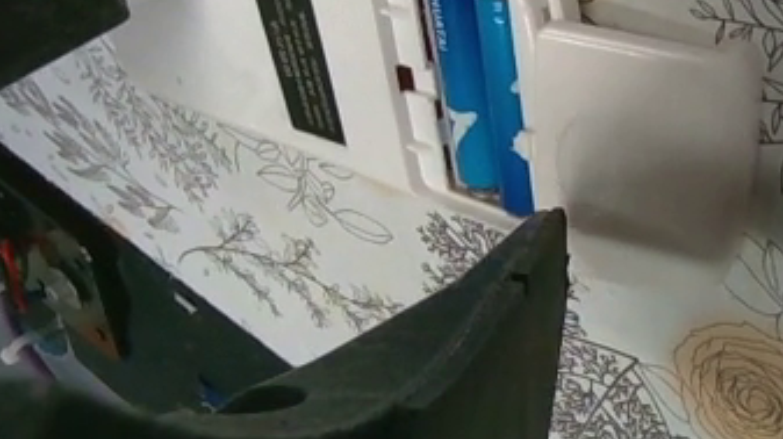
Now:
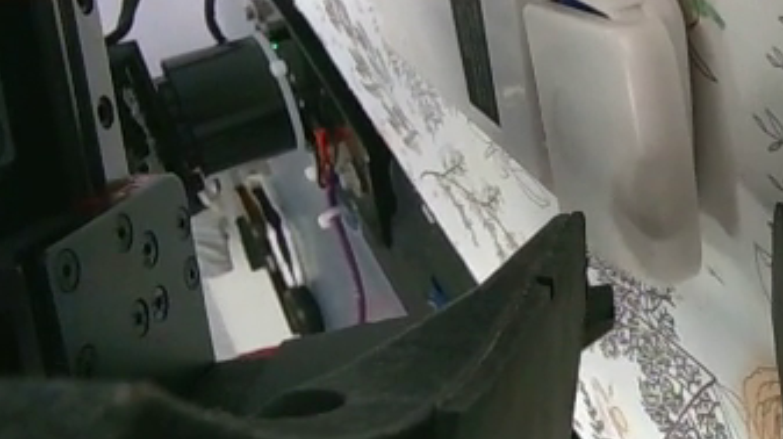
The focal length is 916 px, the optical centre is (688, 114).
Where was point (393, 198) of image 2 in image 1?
[127, 299]
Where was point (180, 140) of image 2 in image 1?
out of view
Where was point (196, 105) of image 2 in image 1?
out of view
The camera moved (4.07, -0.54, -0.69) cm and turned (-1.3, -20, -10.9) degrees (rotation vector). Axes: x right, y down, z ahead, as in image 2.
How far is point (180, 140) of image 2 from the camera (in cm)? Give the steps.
Match in image 1: out of view, so can't triangulate
Estimated depth ≈ 42.3 cm
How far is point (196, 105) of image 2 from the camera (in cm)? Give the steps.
Match in image 1: out of view, so can't triangulate
Estimated depth ≈ 42.5 cm
